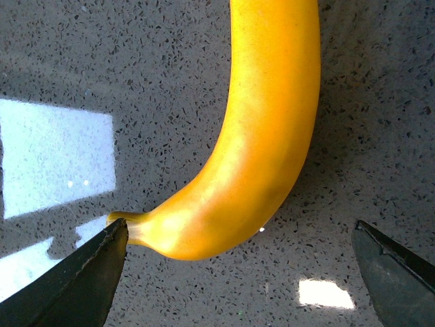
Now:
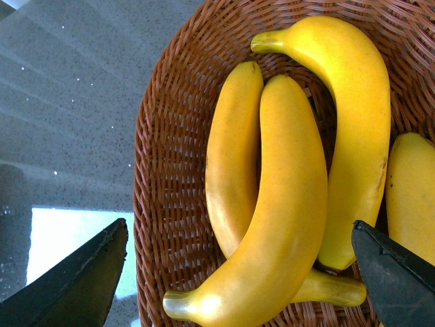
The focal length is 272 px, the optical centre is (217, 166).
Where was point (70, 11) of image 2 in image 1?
out of view
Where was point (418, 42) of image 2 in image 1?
out of view
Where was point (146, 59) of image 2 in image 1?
out of view
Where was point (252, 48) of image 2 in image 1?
out of view
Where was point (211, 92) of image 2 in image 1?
out of view
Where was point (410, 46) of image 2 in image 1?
out of view
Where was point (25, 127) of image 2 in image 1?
out of view
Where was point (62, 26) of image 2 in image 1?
out of view
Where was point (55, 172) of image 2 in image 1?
out of view
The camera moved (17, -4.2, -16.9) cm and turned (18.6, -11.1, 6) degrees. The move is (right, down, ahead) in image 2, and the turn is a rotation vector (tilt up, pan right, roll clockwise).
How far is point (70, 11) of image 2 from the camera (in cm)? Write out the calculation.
Same point in image 1: out of view, so can't triangulate
Estimated depth ≈ 42.8 cm
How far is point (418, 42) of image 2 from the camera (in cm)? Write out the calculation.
Same point in image 1: out of view, so can't triangulate
Estimated depth ≈ 16.4 cm
